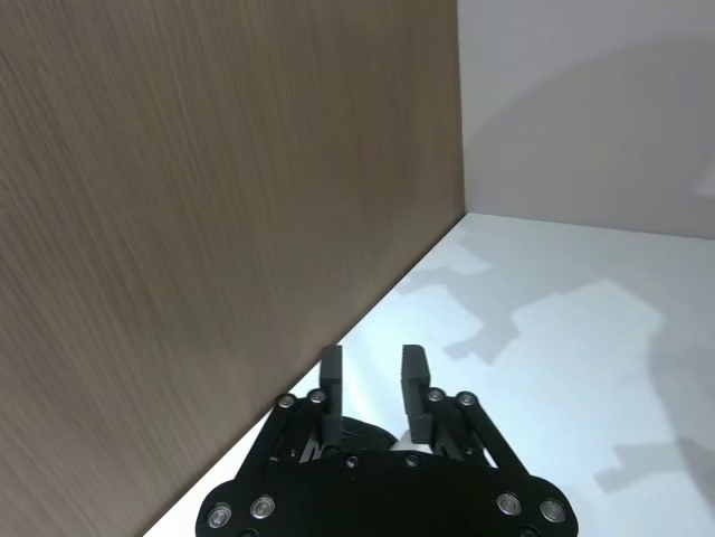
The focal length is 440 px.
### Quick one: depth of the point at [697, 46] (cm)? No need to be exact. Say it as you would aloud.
Fifty-one centimetres.

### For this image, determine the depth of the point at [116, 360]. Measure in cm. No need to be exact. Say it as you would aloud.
Thirty-one centimetres.

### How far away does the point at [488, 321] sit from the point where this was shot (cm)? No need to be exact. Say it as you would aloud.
Fifty-two centimetres.

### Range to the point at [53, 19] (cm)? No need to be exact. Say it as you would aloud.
Twenty-five centimetres.

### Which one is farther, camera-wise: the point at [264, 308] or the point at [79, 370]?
The point at [264, 308].

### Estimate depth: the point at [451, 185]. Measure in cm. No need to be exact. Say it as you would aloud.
Seventy-two centimetres.

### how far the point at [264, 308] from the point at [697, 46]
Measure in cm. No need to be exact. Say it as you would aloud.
Fifty-eight centimetres.

